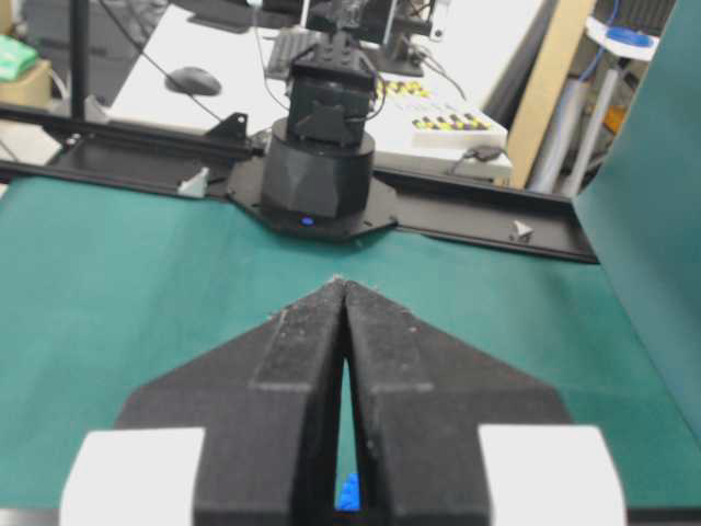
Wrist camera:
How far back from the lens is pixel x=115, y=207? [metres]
0.752m

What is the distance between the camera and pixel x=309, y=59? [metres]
0.685m

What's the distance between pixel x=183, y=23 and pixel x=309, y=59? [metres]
0.856m

